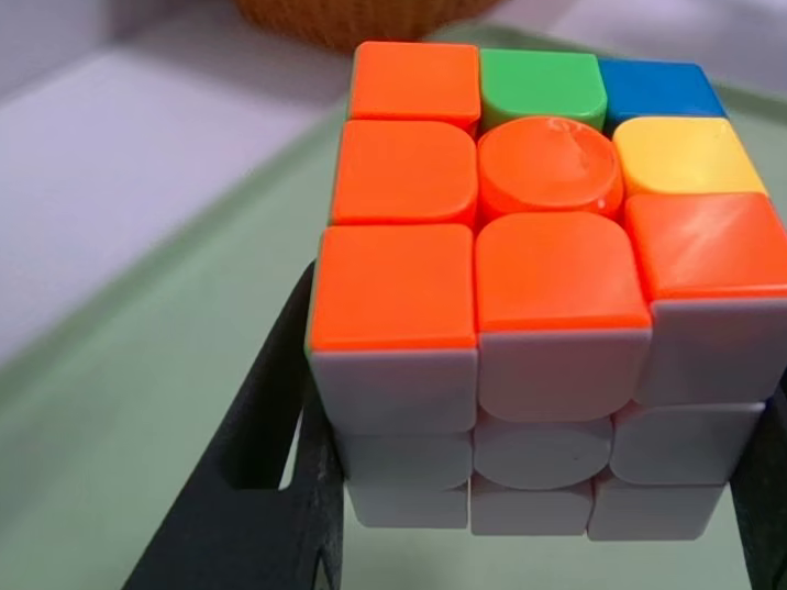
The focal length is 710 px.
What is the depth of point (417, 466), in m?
0.096
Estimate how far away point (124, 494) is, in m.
0.205
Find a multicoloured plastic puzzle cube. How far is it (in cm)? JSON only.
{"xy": [566, 295], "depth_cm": 7.8}
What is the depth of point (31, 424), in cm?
21.9
